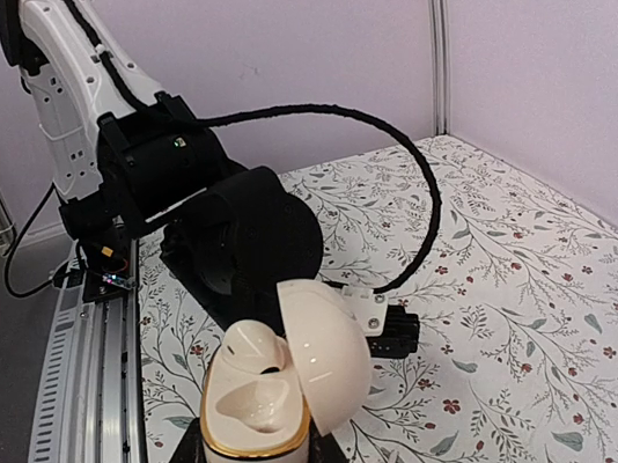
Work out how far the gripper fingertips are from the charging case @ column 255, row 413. Estimated at 24 mm.
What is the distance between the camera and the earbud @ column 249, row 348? Roughly 87 mm.
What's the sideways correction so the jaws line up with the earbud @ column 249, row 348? Just about 2 mm left.
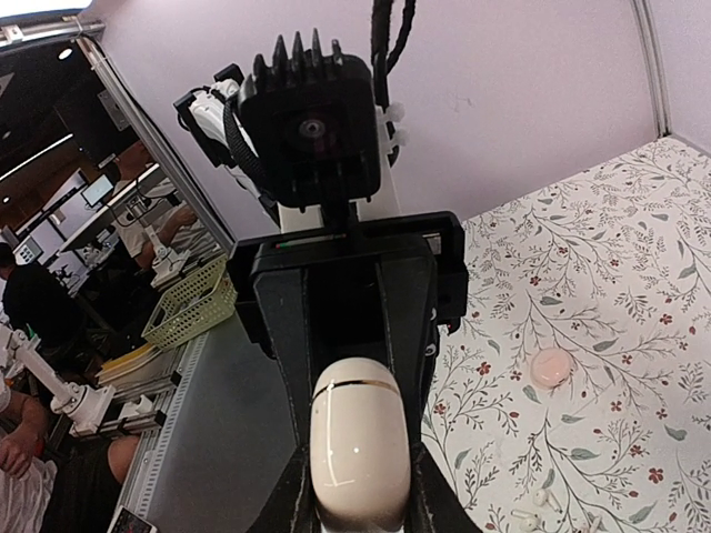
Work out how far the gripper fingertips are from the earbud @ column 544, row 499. Estimated at 323 mm.
